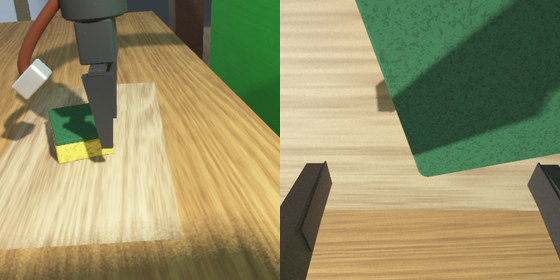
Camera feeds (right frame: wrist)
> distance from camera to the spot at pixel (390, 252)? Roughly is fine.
0.21m
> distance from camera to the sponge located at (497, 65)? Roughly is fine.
0.07m
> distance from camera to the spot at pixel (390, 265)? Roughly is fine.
0.22m
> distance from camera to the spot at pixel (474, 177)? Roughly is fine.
0.15m
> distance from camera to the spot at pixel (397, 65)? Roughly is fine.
0.07m
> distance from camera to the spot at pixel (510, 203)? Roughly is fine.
0.17m
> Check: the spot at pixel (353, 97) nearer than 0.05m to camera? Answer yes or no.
No
